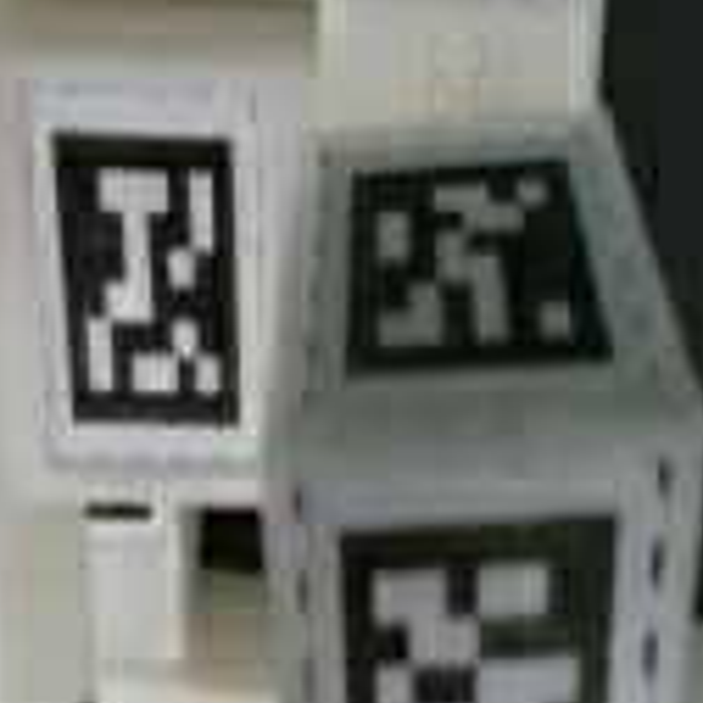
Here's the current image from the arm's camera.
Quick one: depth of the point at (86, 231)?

4.0 inches

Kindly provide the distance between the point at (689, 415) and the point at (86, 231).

2.7 inches

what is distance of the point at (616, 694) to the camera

2.6 inches

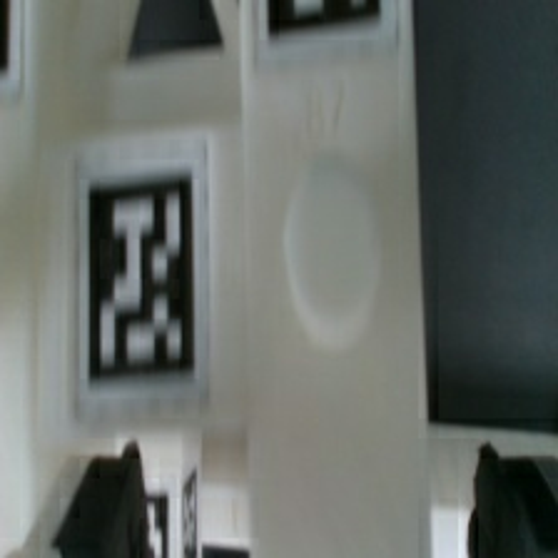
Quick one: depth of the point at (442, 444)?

7.2 inches

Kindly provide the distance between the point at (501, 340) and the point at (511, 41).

2.9 inches

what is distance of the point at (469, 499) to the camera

6.6 inches

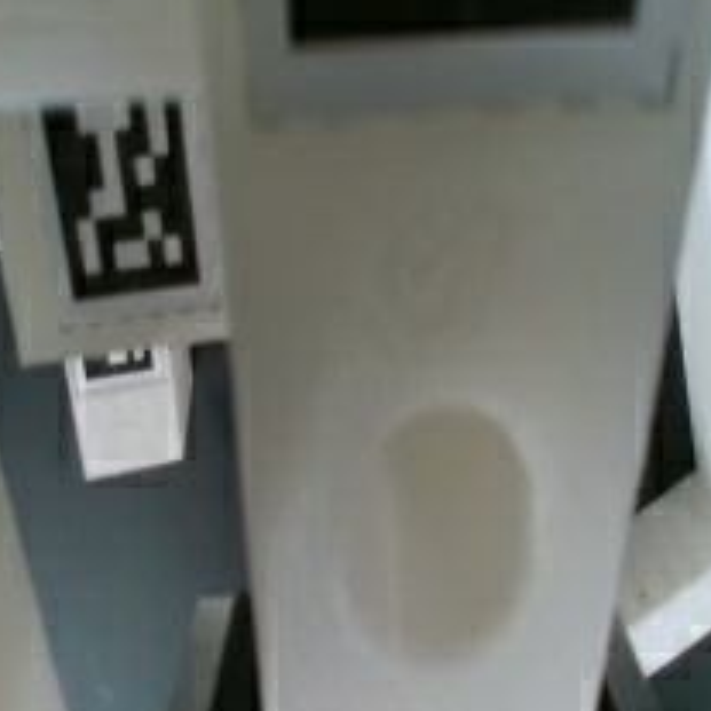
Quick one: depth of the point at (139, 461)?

7.0 inches

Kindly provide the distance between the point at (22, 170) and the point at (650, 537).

9.4 inches

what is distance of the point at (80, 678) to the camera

9.6 inches

